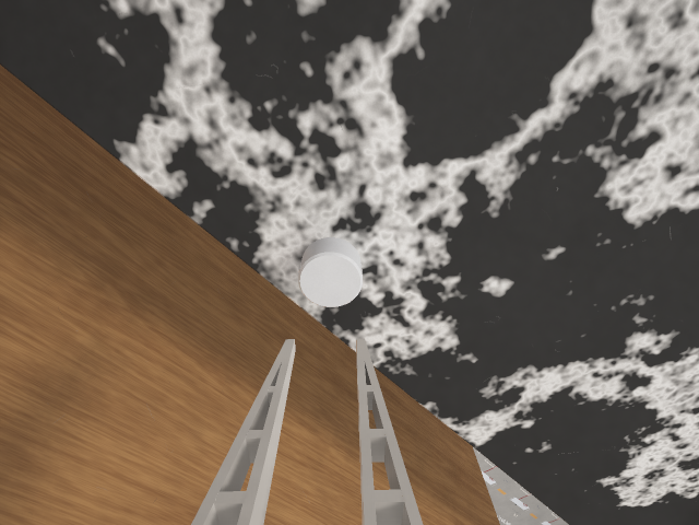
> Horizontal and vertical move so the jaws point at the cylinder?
Right: 0.1 centimeters / up: 1.7 centimeters
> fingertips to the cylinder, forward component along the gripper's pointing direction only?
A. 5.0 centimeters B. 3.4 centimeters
B
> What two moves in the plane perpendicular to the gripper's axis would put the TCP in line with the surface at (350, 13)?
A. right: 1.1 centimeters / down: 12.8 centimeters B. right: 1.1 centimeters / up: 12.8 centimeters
B
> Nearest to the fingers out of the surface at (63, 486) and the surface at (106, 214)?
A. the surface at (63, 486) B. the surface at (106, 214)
A
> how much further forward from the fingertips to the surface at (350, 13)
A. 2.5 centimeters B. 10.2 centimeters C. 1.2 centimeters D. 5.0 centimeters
D
